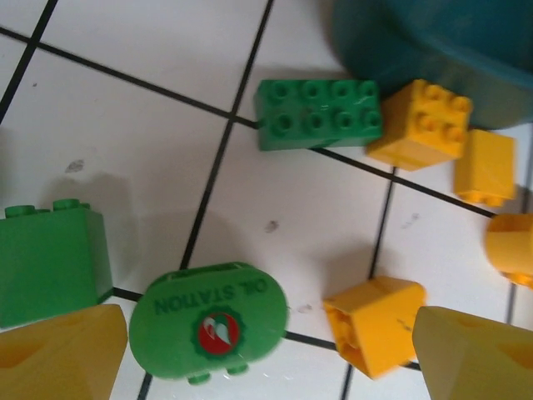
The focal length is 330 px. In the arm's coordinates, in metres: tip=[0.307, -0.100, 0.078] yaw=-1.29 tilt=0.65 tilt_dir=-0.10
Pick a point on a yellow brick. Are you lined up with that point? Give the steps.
Yellow brick: at (420, 124)
Spot straight below the gripper: (241, 300)
Gap right in the picture ≈ 0.083 m
Gap up in the picture ≈ 0.079 m
Picture right, in the arm's axes = (cos(yaw), sin(yaw)) = (cos(-1.29), sin(-1.29)) = (0.277, -0.961)
Picture up, in the arm's axes = (-sin(yaw), cos(yaw)) = (0.961, 0.277)
Move = gap right × picture right + gap up × picture up = 0.083 × (0.277, -0.961) + 0.079 × (0.961, 0.277) = (0.099, -0.058) m
Goal = tip + move = (0.307, -0.100) + (0.099, -0.058) = (0.406, -0.158) m
Distance to move = √(0.099² + (-0.058)²) = 0.115 m
Lined up (within 0.02 m)? 0.115 ≥ 0.02, so no
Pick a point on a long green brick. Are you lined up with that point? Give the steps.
Long green brick: at (318, 112)
Spot straight below the gripper: (241, 300)
Gap right in the picture ≈ 0.039 m
Gap up in the picture ≈ 0.087 m
Picture right, in the arm's axes = (cos(yaw), sin(yaw)) = (cos(-1.29), sin(-1.29)) = (0.277, -0.961)
Picture up, in the arm's axes = (-sin(yaw), cos(yaw)) = (0.961, 0.277)
Move = gap right × picture right + gap up × picture up = 0.039 × (0.277, -0.961) + 0.087 × (0.961, 0.277) = (0.094, -0.013) m
Goal = tip + move = (0.307, -0.100) + (0.094, -0.013) = (0.401, -0.113) m
Distance to move = √(0.094² + (-0.013)²) = 0.095 m
Lined up (within 0.02 m)? 0.095 ≥ 0.02, so no
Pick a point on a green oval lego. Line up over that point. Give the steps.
Green oval lego: at (218, 320)
Spot straight below the gripper: (241, 300)
Gap right in the picture ≈ -0.009 m
Gap up in the picture ≈ -0.007 m
Picture right, in the arm's axes = (cos(yaw), sin(yaw)) = (cos(-1.29), sin(-1.29)) = (0.277, -0.961)
Picture up, in the arm's axes = (-sin(yaw), cos(yaw)) = (0.961, 0.277)
Move = gap right × picture right + gap up × picture up = -0.009 × (0.277, -0.961) + (-0.007) × (0.961, 0.277) = (-0.009, 0.007) m
Goal = tip + move = (0.307, -0.100) + (-0.009, 0.007) = (0.298, -0.093) m
Distance to move = √((-0.009)² + 0.007²) = 0.011 m
Lined up before the move (within 0.02 m)? 0.011 < 0.02, so yes
